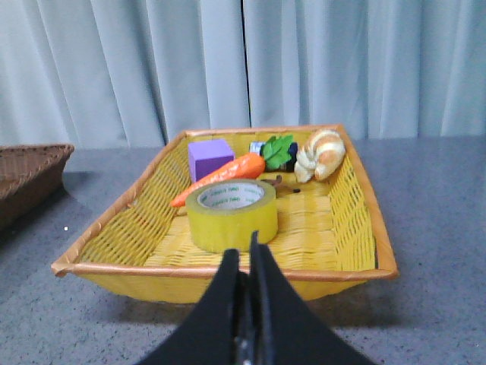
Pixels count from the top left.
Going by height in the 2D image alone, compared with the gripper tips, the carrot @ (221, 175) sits higher.
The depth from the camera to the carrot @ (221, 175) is 20.4 inches.
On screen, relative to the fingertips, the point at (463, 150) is higher.
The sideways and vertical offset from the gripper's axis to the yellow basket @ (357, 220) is 4.6 inches right and 4.4 inches down.
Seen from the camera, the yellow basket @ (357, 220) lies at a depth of 15.4 inches.
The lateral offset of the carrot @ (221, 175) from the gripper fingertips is 1.3 inches left.
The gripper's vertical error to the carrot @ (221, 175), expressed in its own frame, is 4.4 inches down.
